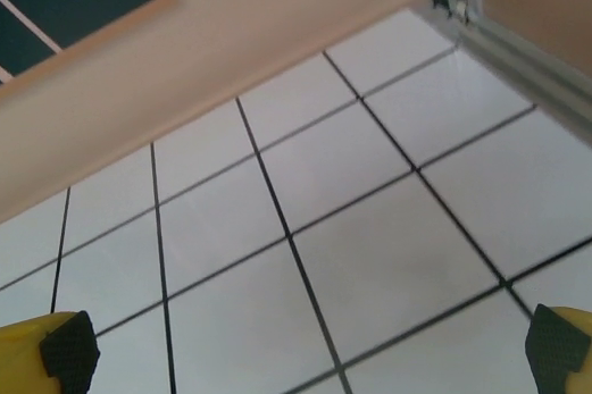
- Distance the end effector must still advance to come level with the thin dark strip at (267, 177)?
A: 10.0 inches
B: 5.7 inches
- A
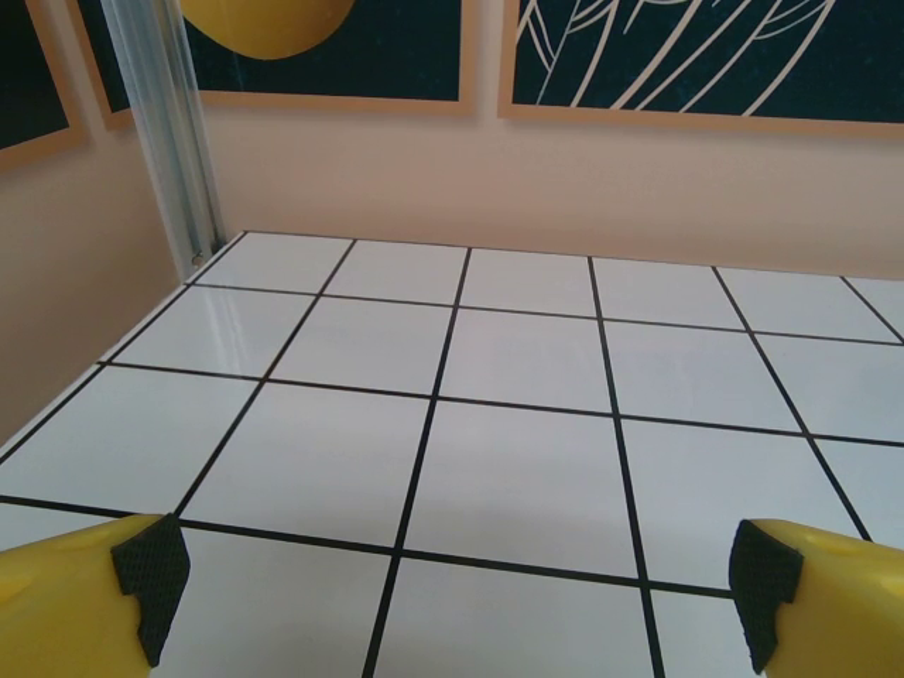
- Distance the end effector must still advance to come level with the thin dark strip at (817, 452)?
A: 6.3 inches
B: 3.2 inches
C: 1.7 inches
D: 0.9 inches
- A
